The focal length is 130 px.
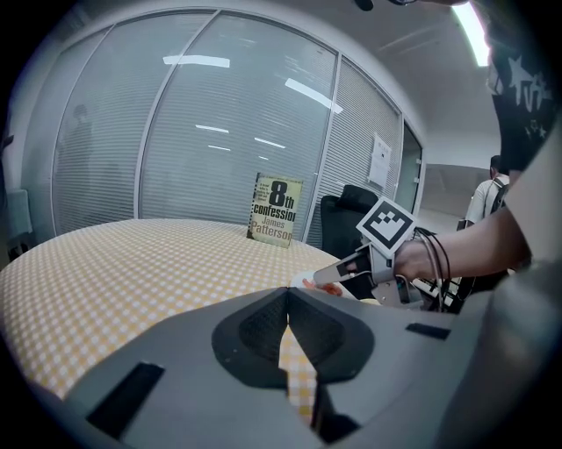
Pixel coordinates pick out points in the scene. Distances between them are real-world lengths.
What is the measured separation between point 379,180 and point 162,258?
1606mm

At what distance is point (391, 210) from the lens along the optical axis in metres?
0.158

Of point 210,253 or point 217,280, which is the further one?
point 210,253

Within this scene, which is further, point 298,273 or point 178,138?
point 178,138

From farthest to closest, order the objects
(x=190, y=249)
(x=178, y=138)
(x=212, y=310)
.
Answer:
(x=178, y=138)
(x=190, y=249)
(x=212, y=310)

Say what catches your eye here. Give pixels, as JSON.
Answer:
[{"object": "shrimp", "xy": [318, 286]}]

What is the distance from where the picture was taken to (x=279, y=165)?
77.1 centimetres

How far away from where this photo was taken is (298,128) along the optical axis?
74.1cm

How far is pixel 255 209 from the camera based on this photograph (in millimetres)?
484

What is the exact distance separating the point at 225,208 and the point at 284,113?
2.281ft

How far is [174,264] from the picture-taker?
9.46 inches

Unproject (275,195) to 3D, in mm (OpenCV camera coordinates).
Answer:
(-27, -102, 463)

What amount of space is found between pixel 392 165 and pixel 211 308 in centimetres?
179.5

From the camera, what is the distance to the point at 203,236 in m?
0.424

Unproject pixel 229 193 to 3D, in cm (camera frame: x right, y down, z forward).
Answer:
(-30.3, -17.8, 71.4)

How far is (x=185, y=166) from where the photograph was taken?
589 mm

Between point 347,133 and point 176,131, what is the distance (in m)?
1.163

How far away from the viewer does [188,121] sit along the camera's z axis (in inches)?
20.52
